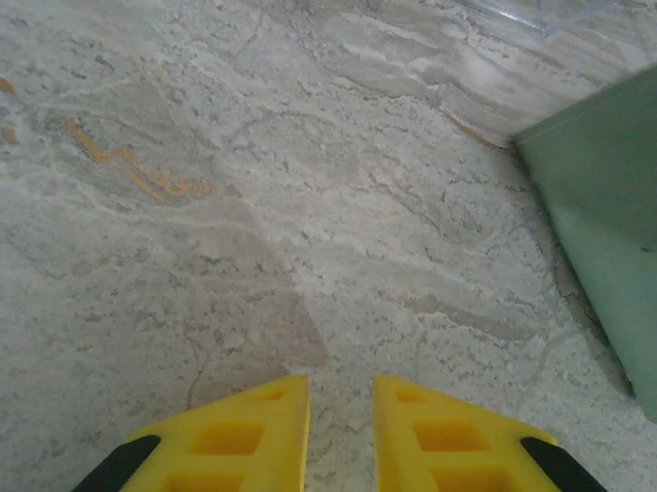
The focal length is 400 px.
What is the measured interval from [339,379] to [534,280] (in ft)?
0.236

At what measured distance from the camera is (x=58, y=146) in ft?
0.274

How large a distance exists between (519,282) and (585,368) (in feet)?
0.126

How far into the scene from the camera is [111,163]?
87mm

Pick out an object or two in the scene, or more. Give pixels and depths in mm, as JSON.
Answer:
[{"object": "holder", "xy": [606, 227], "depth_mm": 115}]

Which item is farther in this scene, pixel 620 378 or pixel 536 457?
pixel 620 378

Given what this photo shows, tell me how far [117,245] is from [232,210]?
0.026 meters

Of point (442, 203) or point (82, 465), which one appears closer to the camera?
point (82, 465)

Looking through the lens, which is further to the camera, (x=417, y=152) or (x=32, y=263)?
(x=417, y=152)

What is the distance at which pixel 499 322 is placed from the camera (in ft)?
0.394

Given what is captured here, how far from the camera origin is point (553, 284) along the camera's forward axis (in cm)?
13.1

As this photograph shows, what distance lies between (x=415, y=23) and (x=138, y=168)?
0.093m

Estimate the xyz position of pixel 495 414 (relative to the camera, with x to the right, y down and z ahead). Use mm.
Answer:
(28, 29, 70)

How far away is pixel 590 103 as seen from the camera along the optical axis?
4.04 inches

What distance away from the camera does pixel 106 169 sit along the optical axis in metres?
0.086

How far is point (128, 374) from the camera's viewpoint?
8.3 centimetres

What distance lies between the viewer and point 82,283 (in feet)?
0.269

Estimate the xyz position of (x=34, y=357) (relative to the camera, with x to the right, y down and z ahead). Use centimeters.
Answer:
(-5.8, 2.1, 7.7)
